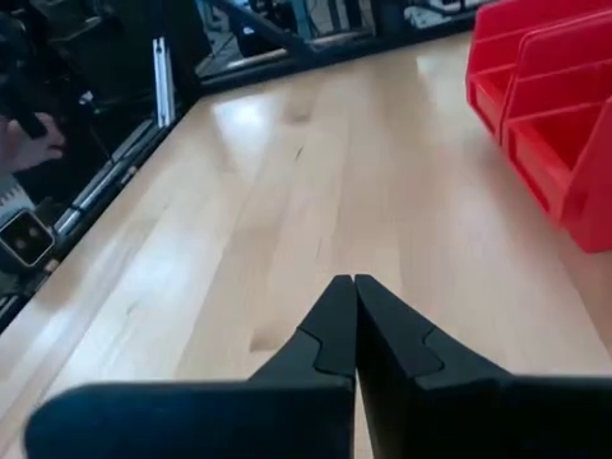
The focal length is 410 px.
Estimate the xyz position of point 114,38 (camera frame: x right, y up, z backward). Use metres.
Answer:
(-0.376, 0.374, -0.810)

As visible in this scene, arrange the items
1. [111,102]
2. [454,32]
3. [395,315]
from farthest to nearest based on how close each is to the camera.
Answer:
1. [111,102]
2. [454,32]
3. [395,315]

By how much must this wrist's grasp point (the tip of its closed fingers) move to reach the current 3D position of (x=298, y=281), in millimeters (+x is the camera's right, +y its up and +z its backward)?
(-18, -18, -184)

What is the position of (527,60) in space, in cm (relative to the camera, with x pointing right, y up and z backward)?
(13.2, 10.1, -24.2)

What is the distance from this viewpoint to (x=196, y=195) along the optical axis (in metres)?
0.432

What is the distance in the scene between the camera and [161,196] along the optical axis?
0.453 metres

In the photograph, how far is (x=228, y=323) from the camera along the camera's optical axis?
28.0 centimetres

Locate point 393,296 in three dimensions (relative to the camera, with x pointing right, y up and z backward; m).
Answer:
(0.019, -0.015, -0.089)

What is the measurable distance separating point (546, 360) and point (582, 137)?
0.473 feet

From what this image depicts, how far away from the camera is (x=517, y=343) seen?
0.696 feet

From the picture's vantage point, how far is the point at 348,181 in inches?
14.68

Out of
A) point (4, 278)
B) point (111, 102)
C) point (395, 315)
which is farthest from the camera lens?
point (111, 102)

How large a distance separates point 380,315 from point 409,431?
0.023 metres

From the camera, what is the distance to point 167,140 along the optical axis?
0.595 m

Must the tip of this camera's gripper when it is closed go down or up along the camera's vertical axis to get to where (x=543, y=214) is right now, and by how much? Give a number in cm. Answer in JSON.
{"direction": "up", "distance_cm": 2.9}

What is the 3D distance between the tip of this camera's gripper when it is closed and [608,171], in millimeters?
161

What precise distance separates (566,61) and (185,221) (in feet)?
1.067

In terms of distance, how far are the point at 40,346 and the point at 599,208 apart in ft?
1.261

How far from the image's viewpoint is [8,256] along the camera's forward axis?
1.214 ft

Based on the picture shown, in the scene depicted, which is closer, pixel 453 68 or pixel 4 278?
pixel 4 278

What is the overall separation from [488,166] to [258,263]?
20.3 centimetres

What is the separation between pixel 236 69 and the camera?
72.0 cm

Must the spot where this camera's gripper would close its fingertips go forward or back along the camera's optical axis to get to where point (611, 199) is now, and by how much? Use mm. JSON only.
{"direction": "forward", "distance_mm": 94}

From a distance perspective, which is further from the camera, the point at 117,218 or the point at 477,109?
the point at 117,218

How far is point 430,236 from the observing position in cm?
29.1

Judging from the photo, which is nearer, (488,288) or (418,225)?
(488,288)

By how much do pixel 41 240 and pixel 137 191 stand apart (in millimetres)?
117
